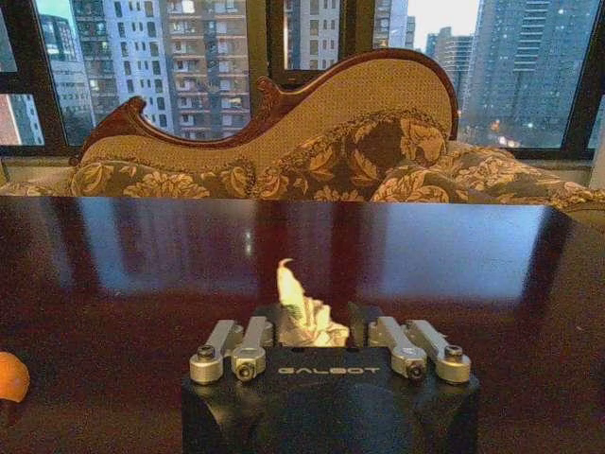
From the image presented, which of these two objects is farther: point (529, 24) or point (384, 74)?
point (529, 24)

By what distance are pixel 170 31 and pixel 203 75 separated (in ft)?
0.950

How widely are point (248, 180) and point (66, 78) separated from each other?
1608 millimetres

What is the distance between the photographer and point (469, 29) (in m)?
2.029

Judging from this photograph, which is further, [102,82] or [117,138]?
[102,82]

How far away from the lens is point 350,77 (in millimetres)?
1428

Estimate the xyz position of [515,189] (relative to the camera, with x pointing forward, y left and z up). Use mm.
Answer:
(876, -509, 92)

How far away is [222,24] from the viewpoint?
2094 millimetres

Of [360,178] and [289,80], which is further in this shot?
[289,80]

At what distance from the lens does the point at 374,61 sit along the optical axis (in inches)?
55.52

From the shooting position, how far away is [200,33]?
2.116 metres

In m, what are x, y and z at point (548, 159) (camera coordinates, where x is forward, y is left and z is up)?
(2.235, -1.500, 0.418)

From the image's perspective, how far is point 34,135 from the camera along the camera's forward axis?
2.349 meters

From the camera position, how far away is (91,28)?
2.120 m

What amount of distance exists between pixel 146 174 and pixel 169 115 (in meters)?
1.049

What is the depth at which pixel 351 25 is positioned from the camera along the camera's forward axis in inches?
79.67

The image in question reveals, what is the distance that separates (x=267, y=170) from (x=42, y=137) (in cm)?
187.5

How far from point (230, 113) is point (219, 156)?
87.3 cm

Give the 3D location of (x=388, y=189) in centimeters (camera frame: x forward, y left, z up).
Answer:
(100.9, -23.8, 10.6)

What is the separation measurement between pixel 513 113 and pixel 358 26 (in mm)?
1043

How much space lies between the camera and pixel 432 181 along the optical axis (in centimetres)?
91.9
